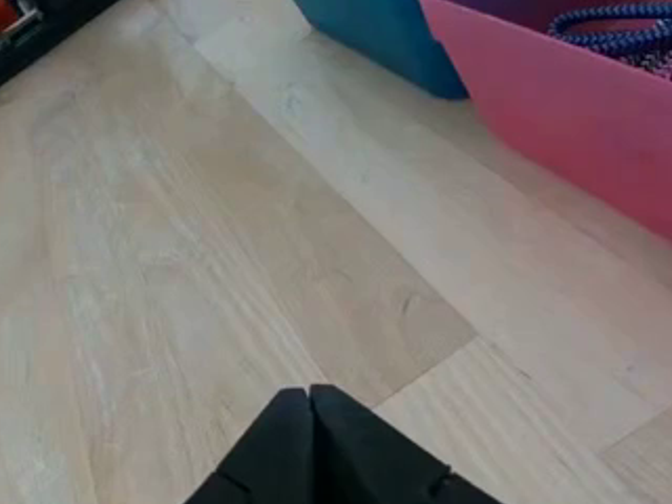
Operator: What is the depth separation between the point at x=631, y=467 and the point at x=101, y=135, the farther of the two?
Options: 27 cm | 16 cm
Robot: 27 cm
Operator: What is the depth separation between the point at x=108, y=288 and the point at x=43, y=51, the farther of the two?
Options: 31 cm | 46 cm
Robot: 31 cm
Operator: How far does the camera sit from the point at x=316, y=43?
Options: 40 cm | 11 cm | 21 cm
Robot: 40 cm
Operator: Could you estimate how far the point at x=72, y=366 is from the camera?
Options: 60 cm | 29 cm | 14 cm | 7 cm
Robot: 29 cm
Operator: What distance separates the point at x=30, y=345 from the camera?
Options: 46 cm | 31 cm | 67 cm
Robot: 31 cm
